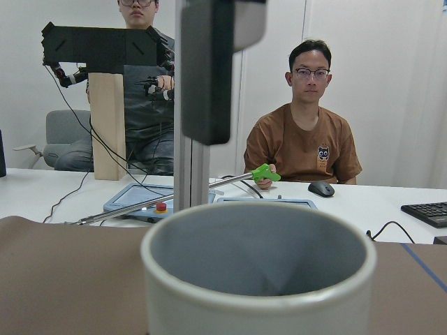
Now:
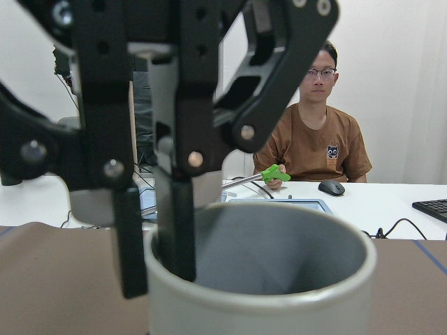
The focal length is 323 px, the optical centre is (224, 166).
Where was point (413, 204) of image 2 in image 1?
[402, 207]
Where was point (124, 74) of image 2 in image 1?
moved
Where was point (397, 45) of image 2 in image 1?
[391, 49]
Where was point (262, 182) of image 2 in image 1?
[252, 181]
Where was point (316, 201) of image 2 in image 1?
[305, 202]
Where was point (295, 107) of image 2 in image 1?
[287, 107]
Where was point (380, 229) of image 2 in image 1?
[368, 231]
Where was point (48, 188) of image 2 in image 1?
[33, 181]
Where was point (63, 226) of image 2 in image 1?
[46, 221]
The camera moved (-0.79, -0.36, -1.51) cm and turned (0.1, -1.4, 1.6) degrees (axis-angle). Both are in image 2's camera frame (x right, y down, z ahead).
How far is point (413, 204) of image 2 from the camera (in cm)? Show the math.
Same point in image 1: (402, 207)
Lens distortion: small
Without the rotation = (402, 207) rotated by (-0.1, 1.4, -1.6) degrees = (414, 203)
Parallax in x = 414 - 413 = 1 px, too small to triangulate
Depth by eye ≈ 105.6 cm
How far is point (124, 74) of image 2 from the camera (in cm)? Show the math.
Same point in image 1: it moved, so can't triangulate
Depth by eye ≈ 8.7 cm
